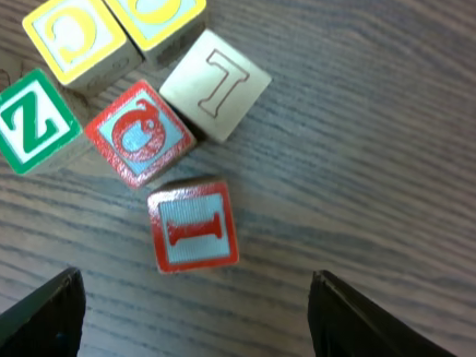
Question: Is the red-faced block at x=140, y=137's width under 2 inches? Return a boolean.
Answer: True

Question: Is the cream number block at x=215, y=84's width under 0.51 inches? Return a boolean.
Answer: False

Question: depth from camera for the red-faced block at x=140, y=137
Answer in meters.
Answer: 0.128 meters

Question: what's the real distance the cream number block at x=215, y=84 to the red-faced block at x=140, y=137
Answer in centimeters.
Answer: 3.3 centimeters

